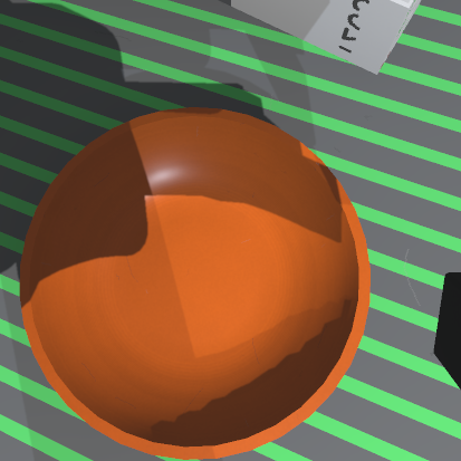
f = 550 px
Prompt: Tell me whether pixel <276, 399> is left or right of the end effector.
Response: Right for pixel <276, 399>.

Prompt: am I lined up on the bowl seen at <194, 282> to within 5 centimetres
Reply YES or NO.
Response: YES

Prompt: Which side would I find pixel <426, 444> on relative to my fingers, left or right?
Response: My answer: right.

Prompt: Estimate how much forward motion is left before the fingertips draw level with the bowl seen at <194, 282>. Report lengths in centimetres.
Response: Still 6.0 centimetres.

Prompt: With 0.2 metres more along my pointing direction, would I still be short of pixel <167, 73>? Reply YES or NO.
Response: NO

